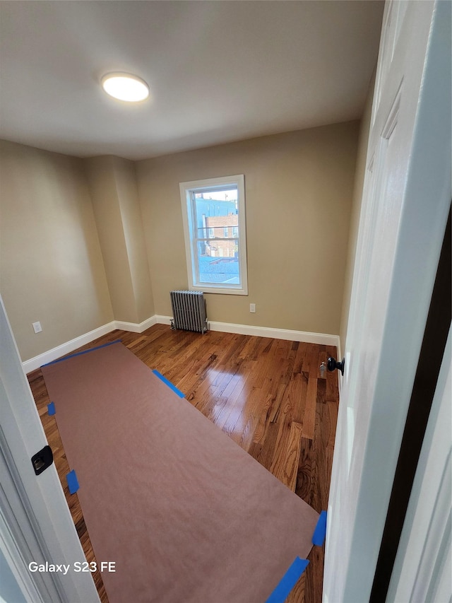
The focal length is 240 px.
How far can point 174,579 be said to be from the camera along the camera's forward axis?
1031 millimetres

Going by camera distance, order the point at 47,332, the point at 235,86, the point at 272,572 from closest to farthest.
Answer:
the point at 272,572, the point at 235,86, the point at 47,332

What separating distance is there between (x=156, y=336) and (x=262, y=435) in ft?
7.14

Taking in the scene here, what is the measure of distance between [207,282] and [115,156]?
1.98 metres

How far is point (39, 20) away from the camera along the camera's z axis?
108 centimetres

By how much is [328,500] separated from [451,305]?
1.40 meters

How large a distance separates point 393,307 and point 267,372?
2.30 m

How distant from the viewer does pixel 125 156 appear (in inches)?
120

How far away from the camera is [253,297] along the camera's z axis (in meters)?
3.15

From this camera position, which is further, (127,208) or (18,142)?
(127,208)

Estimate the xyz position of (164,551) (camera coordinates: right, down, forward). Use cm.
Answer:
(-29, 118, 112)

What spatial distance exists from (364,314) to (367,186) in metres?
0.61

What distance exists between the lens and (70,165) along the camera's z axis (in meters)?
2.98

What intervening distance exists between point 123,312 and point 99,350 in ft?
2.39

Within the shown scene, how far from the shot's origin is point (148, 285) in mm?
3727

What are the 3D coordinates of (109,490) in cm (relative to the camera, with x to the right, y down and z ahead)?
(-69, 111, 139)

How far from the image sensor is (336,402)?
203 cm

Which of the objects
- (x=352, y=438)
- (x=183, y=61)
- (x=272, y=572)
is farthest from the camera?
(x=183, y=61)

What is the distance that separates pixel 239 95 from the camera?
177 cm

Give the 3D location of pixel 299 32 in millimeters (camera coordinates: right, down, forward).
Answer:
(380, -1385, 1220)

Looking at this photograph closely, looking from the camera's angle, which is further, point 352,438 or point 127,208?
point 127,208

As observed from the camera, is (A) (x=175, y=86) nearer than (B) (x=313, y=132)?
Yes

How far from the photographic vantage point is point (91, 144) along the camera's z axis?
2.58m
